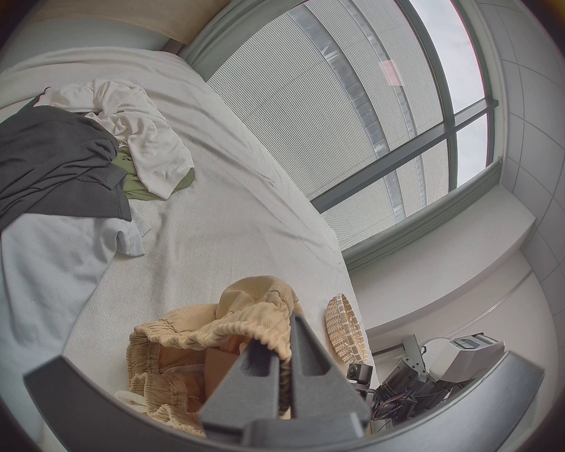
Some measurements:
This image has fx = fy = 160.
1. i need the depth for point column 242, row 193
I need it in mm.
487mm.
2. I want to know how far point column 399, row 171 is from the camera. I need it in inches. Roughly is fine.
50in.
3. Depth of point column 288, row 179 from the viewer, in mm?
1122mm.
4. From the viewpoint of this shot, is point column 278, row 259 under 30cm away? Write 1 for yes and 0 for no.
0
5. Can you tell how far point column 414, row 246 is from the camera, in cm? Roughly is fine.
167cm.
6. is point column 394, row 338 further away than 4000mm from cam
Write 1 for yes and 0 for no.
0
